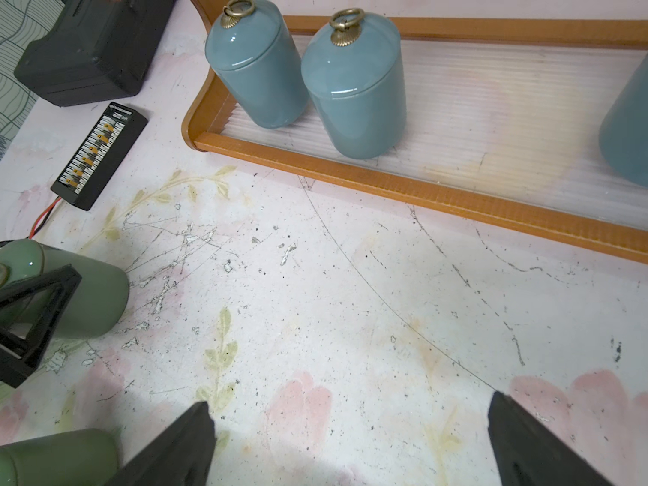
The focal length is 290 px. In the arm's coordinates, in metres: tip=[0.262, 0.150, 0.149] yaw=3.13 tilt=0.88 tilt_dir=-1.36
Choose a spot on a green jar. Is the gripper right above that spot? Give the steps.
Green jar: at (19, 477)
Where the gripper would land: (395, 396)
Error right in the image ≈ -0.254 m
Error up in the image ≈ -0.051 m
Image right, in the arm's axes = (cos(yaw), sin(yaw)) = (cos(3.13), sin(3.13)) = (-1.000, 0.012)
Image up, in the arm's axes = (-sin(yaw), cos(yaw)) = (-0.012, -1.000)
Move = error right * image right + error up * image up = -0.254 * (-1.000, 0.012) + (-0.051) * (-0.012, -1.000) = (0.255, 0.048) m
New position = tip + move = (0.262, 0.150) + (0.255, 0.048) = (0.517, 0.198) m
Length of the move = sqrt(0.255^2 + 0.048^2) = 0.259 m
Lined up (within 0.02 m)? 0.259 >= 0.02, so no
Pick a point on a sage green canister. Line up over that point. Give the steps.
Sage green canister: at (25, 258)
Where the gripper would land: (395, 396)
Error right in the image ≈ -0.306 m
Error up in the image ≈ 0.097 m
Image right, in the arm's axes = (cos(yaw), sin(yaw)) = (cos(3.13), sin(3.13)) = (-1.000, 0.012)
Image up, in the arm's axes = (-sin(yaw), cos(yaw)) = (-0.012, -1.000)
Move = error right * image right + error up * image up = -0.306 * (-1.000, 0.012) + 0.097 * (-0.012, -1.000) = (0.305, -0.101) m
New position = tip + move = (0.262, 0.150) + (0.305, -0.101) = (0.567, 0.049) m
Length of the move = sqrt(0.305^2 + (-0.101)^2) = 0.321 m
Lined up already (within 0.02 m)? 0.321 >= 0.02, so no
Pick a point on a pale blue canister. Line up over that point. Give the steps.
Pale blue canister: at (251, 52)
Where the gripper would land: (395, 396)
Error right in the image ≈ -0.094 m
Error up in the image ≈ 0.242 m
Image right, in the arm's axes = (cos(yaw), sin(yaw)) = (cos(3.13), sin(3.13)) = (-1.000, 0.012)
Image up, in the arm's axes = (-sin(yaw), cos(yaw)) = (-0.012, -1.000)
Move = error right * image right + error up * image up = -0.094 * (-1.000, 0.012) + 0.242 * (-0.012, -1.000) = (0.091, -0.243) m
New position = tip + move = (0.262, 0.150) + (0.091, -0.243) = (0.353, -0.093) m
Length of the move = sqrt(0.091^2 + (-0.243)^2) = 0.259 m
Lined up already (within 0.02 m)? 0.259 >= 0.02, so no
